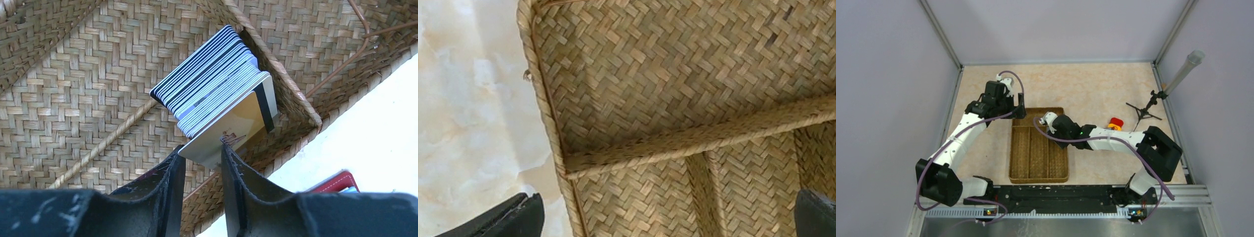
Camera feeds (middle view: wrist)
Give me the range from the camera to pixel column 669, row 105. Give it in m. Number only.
0.303

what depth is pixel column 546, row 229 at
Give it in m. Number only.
0.303

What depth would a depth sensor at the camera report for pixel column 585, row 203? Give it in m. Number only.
0.303

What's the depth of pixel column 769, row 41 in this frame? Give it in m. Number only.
0.306

